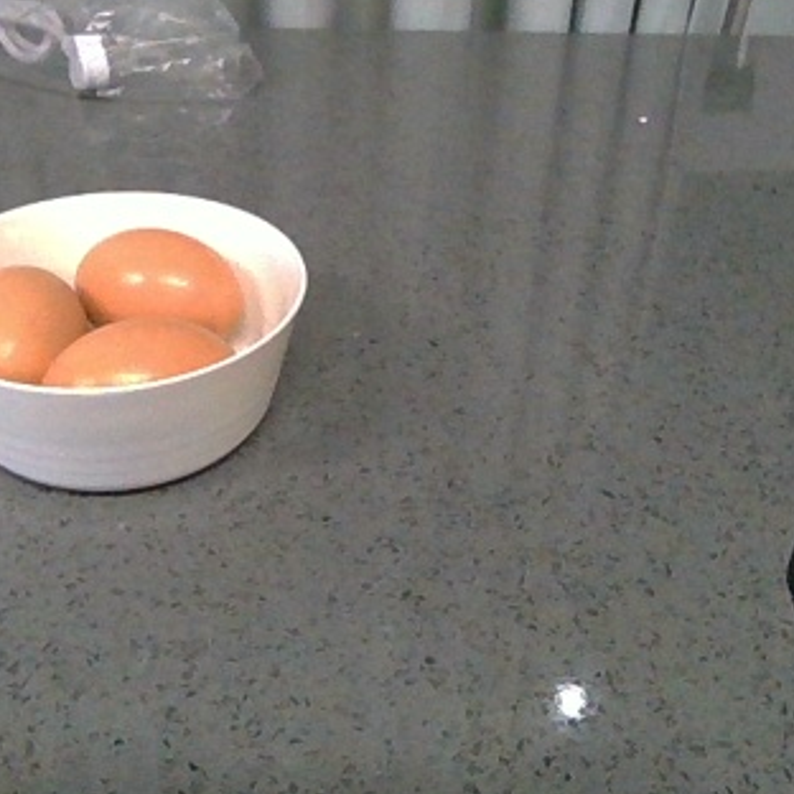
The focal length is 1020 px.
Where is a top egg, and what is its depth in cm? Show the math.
Location: (141, 273)
Edge pixels: (78, 269), (240, 288)
Apparent size = sqrt((240 - 78)^2 + (288 - 269)^2) = 163 px
Real size: about 5.4 cm
Depth = focal length * real size / apparent size = 1020 * 5.4 / 163 = 33.8 cm
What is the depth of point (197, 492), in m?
0.293
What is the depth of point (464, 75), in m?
0.635
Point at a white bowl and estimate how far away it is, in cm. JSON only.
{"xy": [153, 433], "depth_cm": 27.2}
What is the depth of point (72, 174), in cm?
49.5
